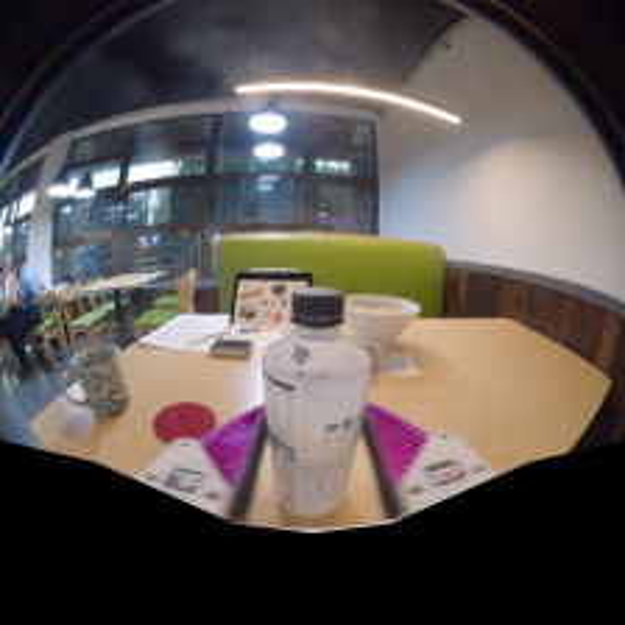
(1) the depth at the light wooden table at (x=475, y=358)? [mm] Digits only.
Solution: 474
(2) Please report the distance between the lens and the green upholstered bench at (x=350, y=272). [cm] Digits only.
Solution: 125
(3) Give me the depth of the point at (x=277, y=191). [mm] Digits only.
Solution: 2712
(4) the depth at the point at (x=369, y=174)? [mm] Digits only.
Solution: 2830
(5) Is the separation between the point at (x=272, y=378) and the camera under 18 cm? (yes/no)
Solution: Yes.
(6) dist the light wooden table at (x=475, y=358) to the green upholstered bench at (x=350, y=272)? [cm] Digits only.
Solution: 86
